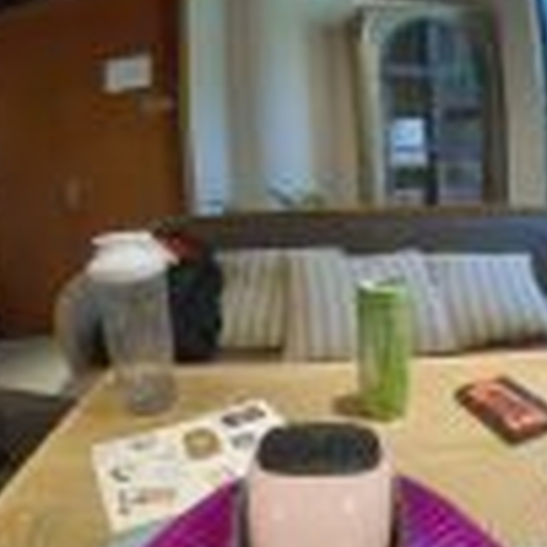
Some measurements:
**What is the distance between the camera and point (176,116)?**
Around 2.97 m.

**In terms of distance from the camera, does point (89,473) exceed point (484,73)?**
No.

**In this picture, how far from the camera is point (111,29)?**
Around 2.82 m.

**From point (40,235), how far is point (89,473)?**
Around 3.05 m.

**How far from the camera would you say point (192,495) is?**
Around 0.40 m.

**Please tell me the depth of point (40,235) as seen from the camera.**
Around 3.07 m.

**dist point (192,495) to point (111,29)?**
Around 3.25 m.

**Find the depth of point (273,213).**
Around 1.66 m.

